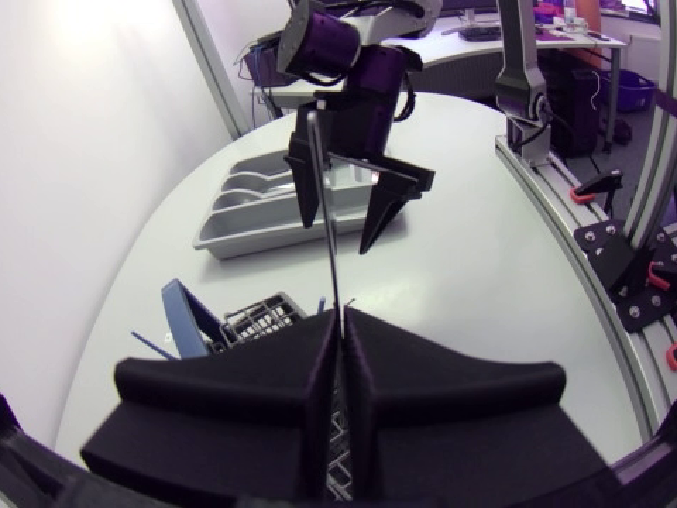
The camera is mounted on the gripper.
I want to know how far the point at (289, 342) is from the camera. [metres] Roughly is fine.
Close to 0.07 metres.
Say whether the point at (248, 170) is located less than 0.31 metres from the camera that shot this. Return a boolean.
False
